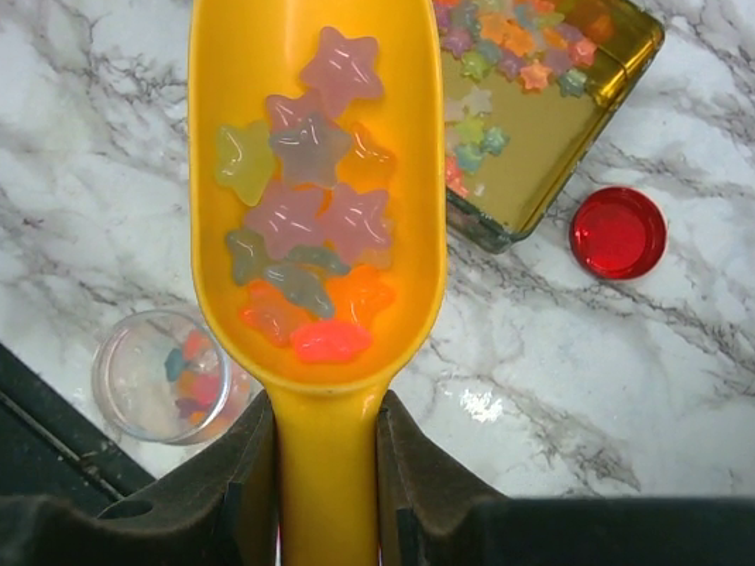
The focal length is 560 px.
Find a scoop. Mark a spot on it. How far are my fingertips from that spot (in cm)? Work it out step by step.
Where the fingertips would meet: at (334, 402), depth ≈ 14.9 cm
Scoop: at (256, 35), depth ≈ 13.4 cm
Ahead = object depth - fingertip depth = 13.4 - 14.9 = -1.5 cm
Right of the fingertips ≈ -1.9 cm
Down from the fingertips ≈ -9.1 cm
Straight-line distance = √(ahead² + right² + down²) = √((-1.5)² + (-1.9)² + (-9.1)²) = 9.4 cm
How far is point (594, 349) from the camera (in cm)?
38.4
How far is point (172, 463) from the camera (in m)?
0.374
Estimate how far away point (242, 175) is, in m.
0.134
